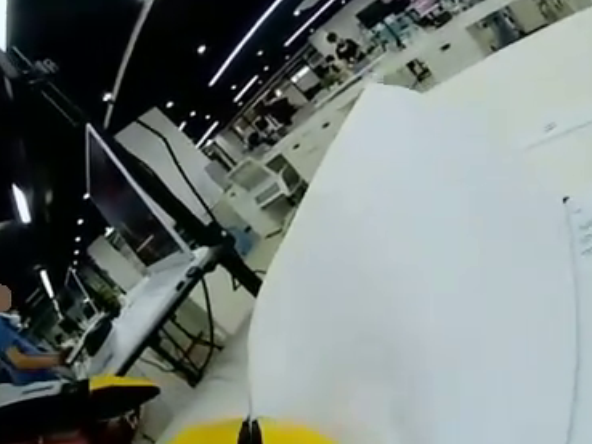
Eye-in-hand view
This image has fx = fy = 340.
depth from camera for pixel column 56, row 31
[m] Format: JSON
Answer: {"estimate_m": 2.137}
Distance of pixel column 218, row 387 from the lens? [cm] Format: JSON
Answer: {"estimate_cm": 39.8}
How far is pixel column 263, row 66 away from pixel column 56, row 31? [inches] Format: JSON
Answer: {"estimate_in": 151.1}
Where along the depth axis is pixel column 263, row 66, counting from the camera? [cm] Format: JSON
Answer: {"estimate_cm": 553.9}
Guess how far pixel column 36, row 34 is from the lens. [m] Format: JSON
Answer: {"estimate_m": 1.953}
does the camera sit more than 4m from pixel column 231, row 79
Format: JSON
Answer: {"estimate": true}
